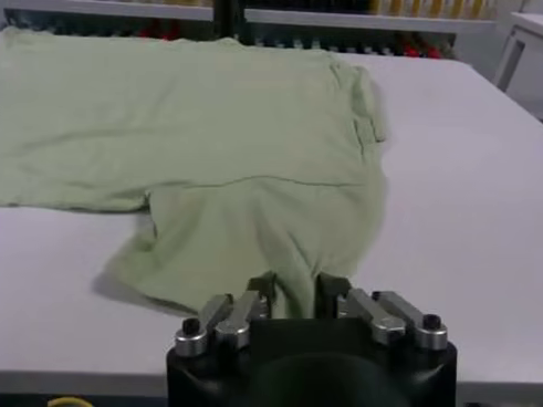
So how far away from us is the surface at (508, 259) in this picture in inches? Seen from the camera, the surface at (508, 259) lies at a depth of 11.7 in.
the depth at the surface at (469, 320) in inches? The camera is separated from the surface at (469, 320) by 9.9 in.
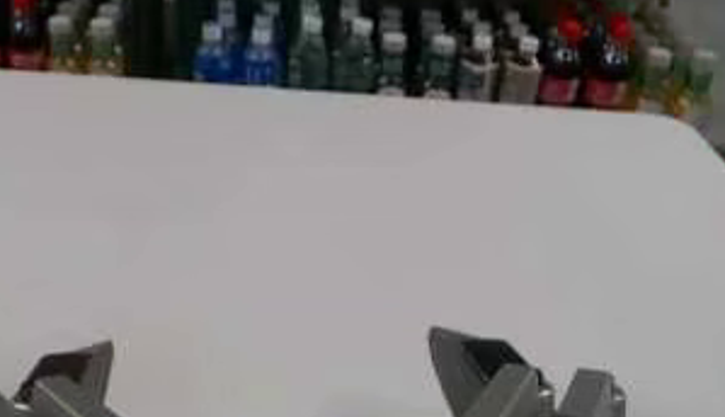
So how far away from us is the surface at (161, 263) in this picture in inches? Seen from the camera, the surface at (161, 263) lies at a depth of 16.0 in.
the depth at the surface at (457, 112) in inches? The camera is separated from the surface at (457, 112) by 23.2 in.
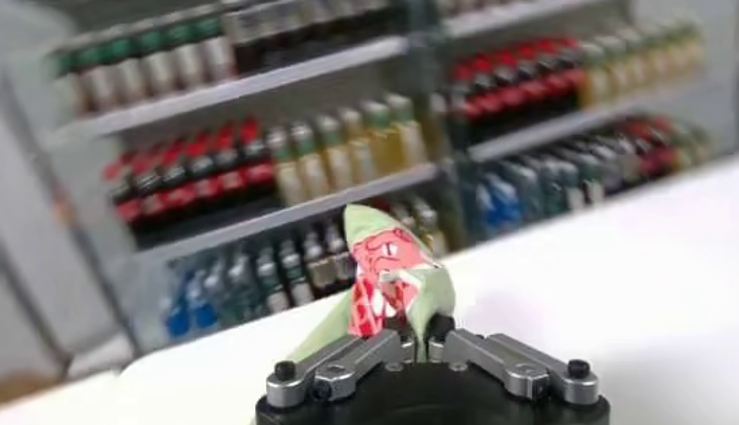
So how far away from us is the surface at (601, 166) in this picture in inches? Seen from the camera, the surface at (601, 166) lies at a depth of 54.1 in.
the depth at the surface at (675, 158) in inches? The camera is separated from the surface at (675, 158) by 55.8 in.
